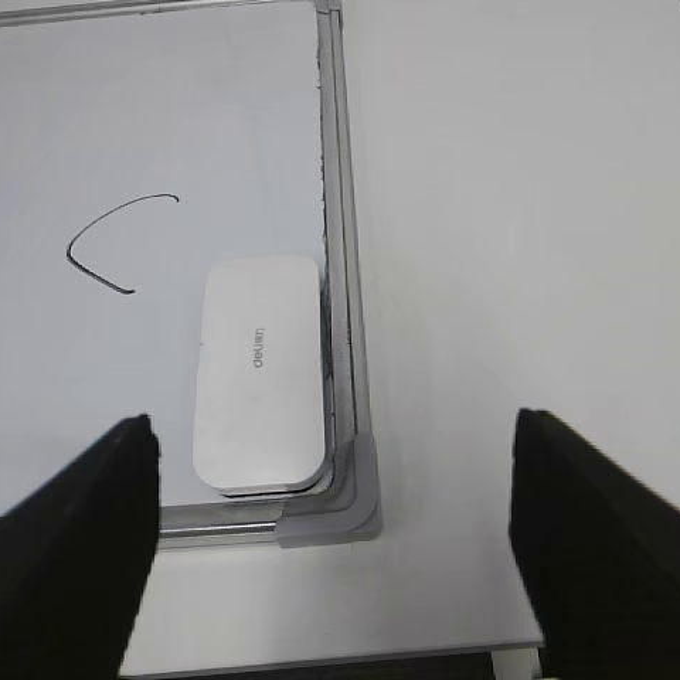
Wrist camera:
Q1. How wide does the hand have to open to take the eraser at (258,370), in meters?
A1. Around 0.061 m.

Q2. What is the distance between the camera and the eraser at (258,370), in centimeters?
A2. Around 33.3 cm.

